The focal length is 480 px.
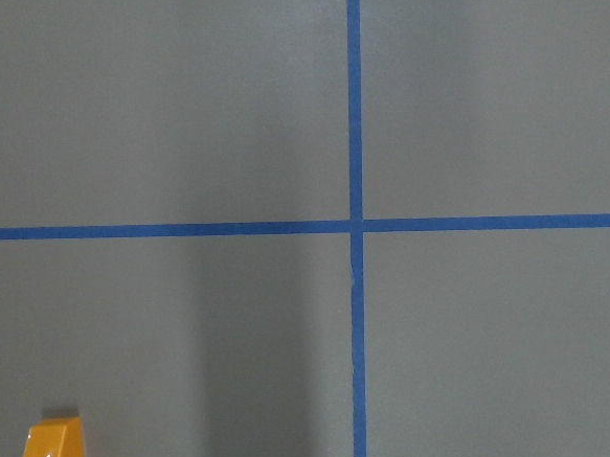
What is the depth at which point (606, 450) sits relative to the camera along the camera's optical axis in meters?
0.35

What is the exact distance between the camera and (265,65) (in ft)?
1.26

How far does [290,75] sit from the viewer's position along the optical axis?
38.1 cm

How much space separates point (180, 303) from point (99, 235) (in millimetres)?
87

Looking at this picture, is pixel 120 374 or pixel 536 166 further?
pixel 120 374

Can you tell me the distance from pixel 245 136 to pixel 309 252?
105 mm

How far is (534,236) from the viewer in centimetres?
35.8

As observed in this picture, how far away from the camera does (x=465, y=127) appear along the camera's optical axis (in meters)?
0.36

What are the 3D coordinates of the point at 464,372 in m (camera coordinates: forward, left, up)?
(0.361, -0.120, -0.109)

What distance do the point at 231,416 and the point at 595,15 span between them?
412 millimetres

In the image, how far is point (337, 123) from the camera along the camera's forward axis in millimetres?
376

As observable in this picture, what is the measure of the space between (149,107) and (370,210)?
197mm

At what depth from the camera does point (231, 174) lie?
385mm

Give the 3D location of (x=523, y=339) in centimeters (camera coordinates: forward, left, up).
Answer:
(35.7, -16.3, -8.3)

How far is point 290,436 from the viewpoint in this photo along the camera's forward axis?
374 millimetres

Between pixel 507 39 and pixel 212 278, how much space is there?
0.29 meters

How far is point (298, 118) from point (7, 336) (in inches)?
11.78

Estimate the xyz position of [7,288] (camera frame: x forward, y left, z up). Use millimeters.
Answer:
(404, 247, -50)

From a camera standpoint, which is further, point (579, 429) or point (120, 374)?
point (120, 374)

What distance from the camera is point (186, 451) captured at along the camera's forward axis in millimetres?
383
